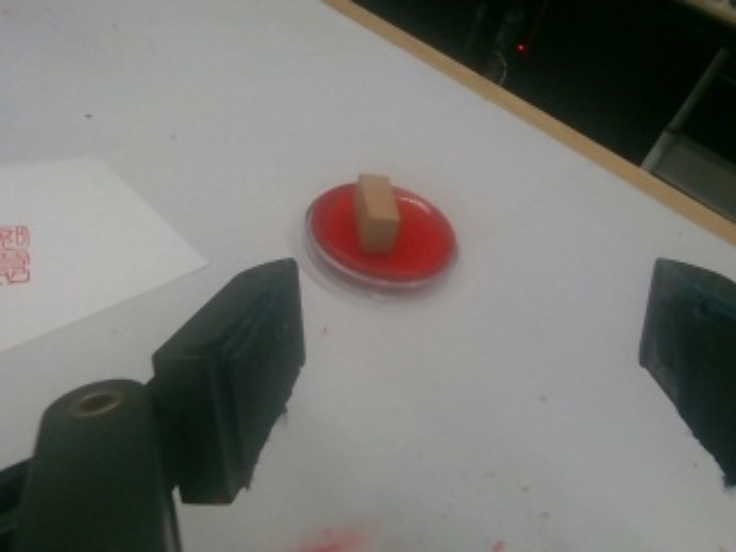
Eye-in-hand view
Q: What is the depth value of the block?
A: 23 cm
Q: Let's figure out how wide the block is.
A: 2 cm
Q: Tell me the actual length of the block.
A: 4 cm
